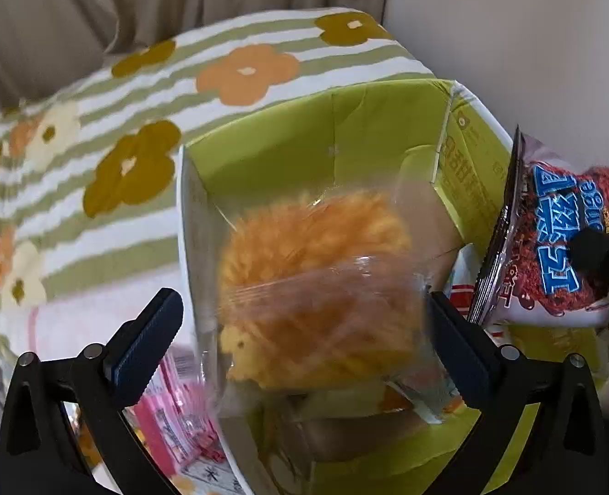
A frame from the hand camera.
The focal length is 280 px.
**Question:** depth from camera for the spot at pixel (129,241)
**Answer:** Approximately 48.6 centimeters.

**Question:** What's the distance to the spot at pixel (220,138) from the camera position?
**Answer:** The spot at pixel (220,138) sits about 19.2 centimeters away.

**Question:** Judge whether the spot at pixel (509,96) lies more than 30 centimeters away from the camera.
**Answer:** Yes

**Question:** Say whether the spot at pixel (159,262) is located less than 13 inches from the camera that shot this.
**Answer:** No

